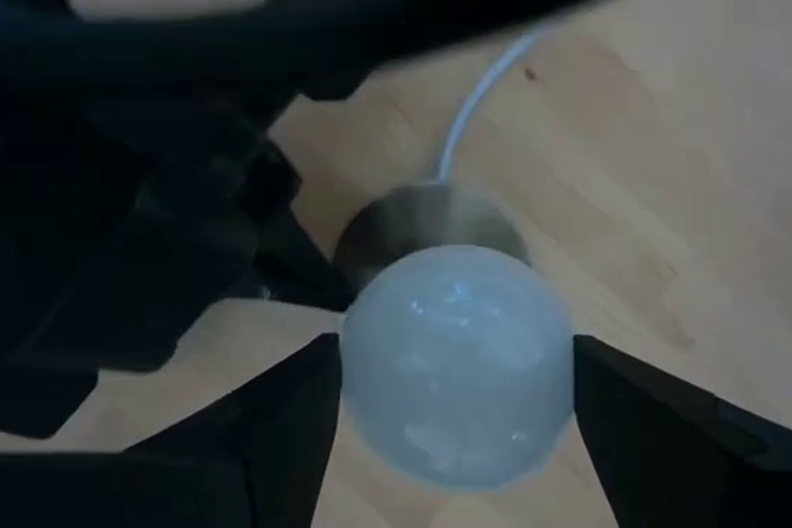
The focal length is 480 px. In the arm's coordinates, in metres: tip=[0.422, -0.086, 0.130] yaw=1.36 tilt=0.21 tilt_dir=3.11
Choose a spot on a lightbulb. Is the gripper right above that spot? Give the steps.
Lightbulb: pixel (456, 364)
Spot straight below the gripper: (455, 345)
Offset right in the image ≈ 0.000 m
Offset up in the image ≈ -0.003 m
Image right, in the arm's axes = (cos(yaw), sin(yaw)) = (cos(1.36), sin(1.36)) = (0.209, 0.978)
Image up, in the arm's axes = (-sin(yaw), cos(yaw)) = (-0.978, 0.209)
Move = offset right * image right + offset up * image up = 0.000 * (0.209, 0.978) + (-0.003) * (-0.978, 0.209) = (0.003, -0.001) m
New position = tip + move = (0.422, -0.086) + (0.003, -0.001) = (0.425, -0.087) m
Distance to move = sqrt(0.003^2 + (-0.001)^2) = 0.003 m
Lined up (within 0.02 m)? 0.003 < 0.02, so yes
